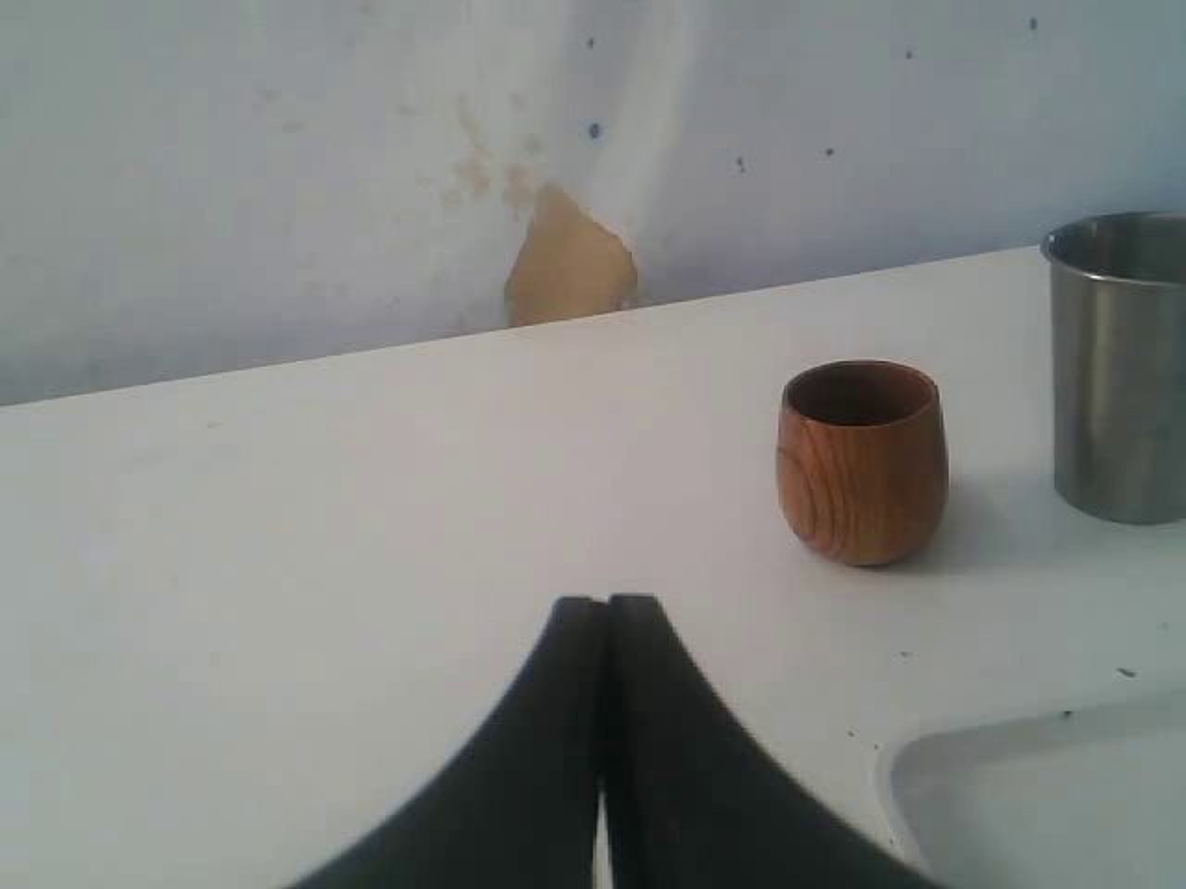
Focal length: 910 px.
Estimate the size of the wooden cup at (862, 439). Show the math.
True span ≈ 9.3 cm
Endpoints: (862, 362), (862, 565)
Span in the image = 565 − 362 = 203 px
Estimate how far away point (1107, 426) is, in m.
0.393
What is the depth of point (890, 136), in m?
0.718
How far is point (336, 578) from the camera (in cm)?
46.4
